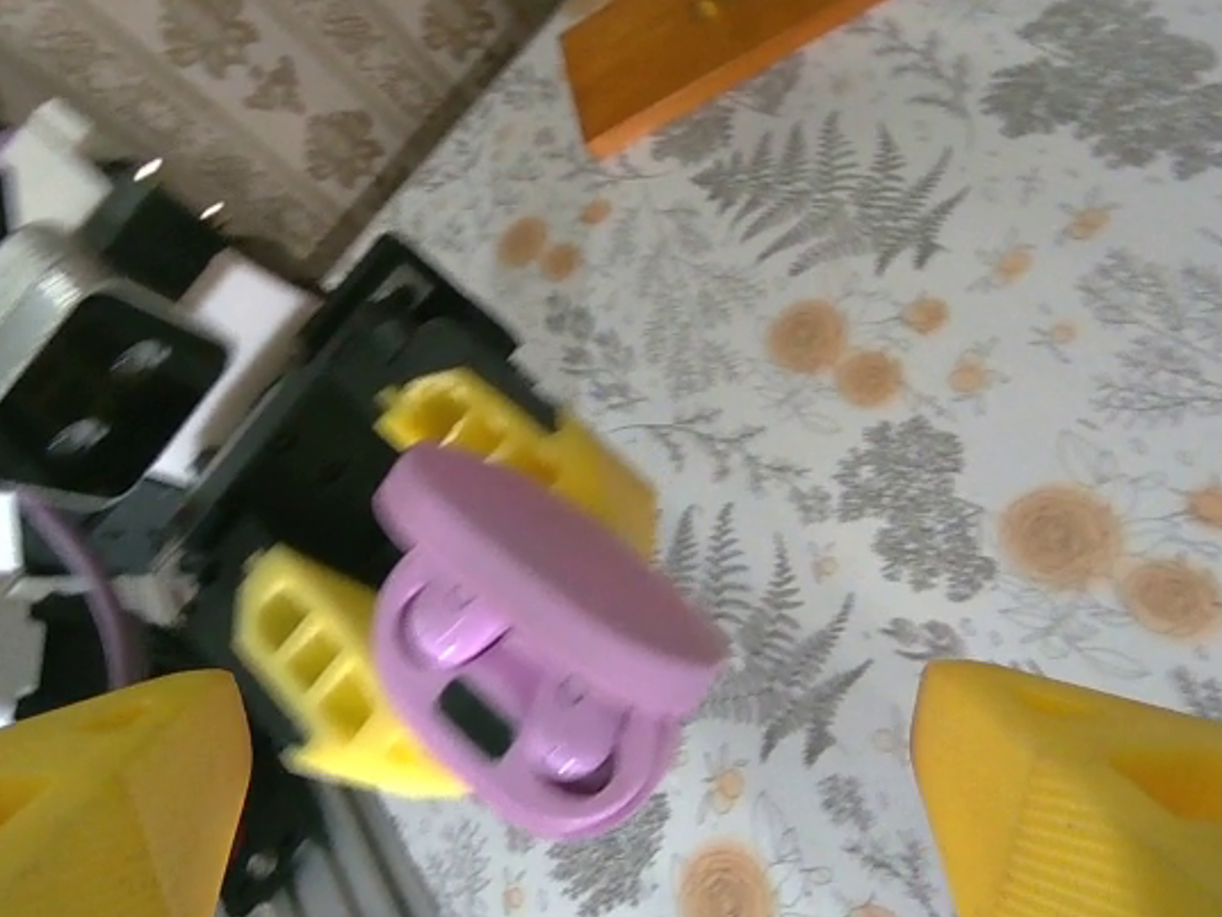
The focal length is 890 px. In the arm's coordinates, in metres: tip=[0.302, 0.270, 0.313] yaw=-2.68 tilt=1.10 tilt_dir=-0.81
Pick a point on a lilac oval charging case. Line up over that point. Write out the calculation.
Lilac oval charging case: at (605, 678)
Where the gripper would land: (1004, 866)
Gap right in the picture ~ -0.007 m
Gap up in the picture ~ 0.009 m
Picture right, in the arm's axes = (cos(yaw), sin(yaw)) = (cos(-2.68), sin(-2.68)) = (-0.895, -0.445)
Picture up, in the arm's axes = (-sin(yaw), cos(yaw)) = (0.445, -0.895)
Move = gap right * picture right + gap up * picture up = -0.007 * (-0.895, -0.445) + 0.009 * (0.445, -0.895) = (0.010, -0.005) m
Goal = tip + move = (0.302, 0.270) + (0.010, -0.005) = (0.312, 0.265) m
Length of the move = sqrt(0.010**2 + (-0.005)**2) = 0.011 m
Lined up before moving (within 0.02 m)? 0.011 < 0.02, so yes
